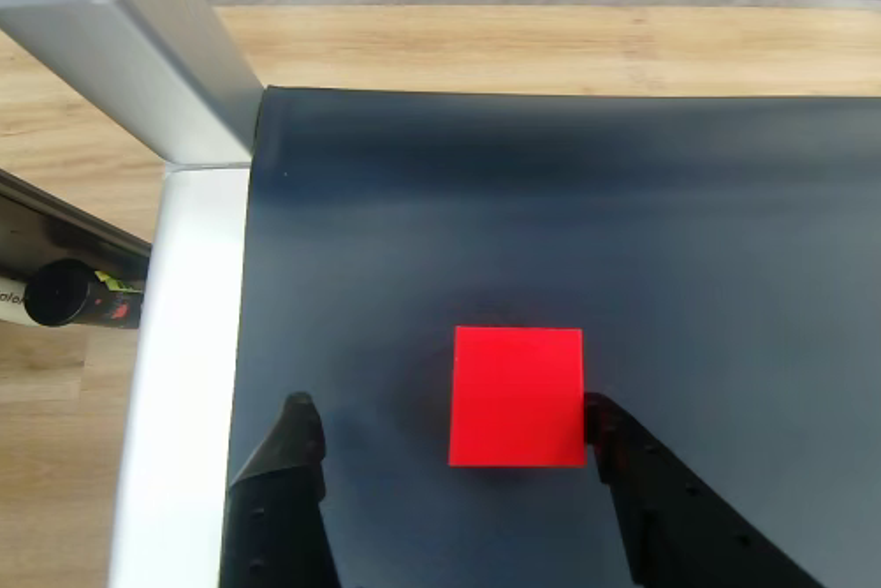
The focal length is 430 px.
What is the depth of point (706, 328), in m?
0.137
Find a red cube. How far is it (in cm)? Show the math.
Pixel: (519, 377)
Opposite edges: (516, 328), (516, 465)
Apparent size = 465 - 328 = 137 px
True size ≈ 3.3 cm
Distance = focal length · true size / apparent size = 430 · 3.3 / 137 = 10.4 cm
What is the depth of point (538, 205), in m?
0.142
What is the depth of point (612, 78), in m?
1.073
